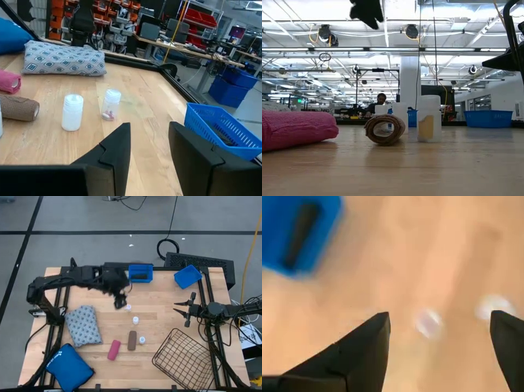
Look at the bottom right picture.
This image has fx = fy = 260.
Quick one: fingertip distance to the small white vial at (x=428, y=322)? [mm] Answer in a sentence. The gap from the gripper tips to the small white vial at (x=428, y=322) is around 258mm.
